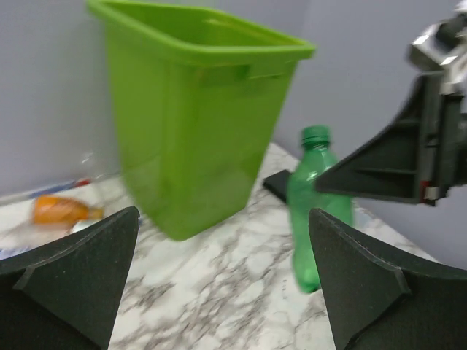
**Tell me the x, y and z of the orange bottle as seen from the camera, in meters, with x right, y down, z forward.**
(-0.327, 0.056, 0.506)

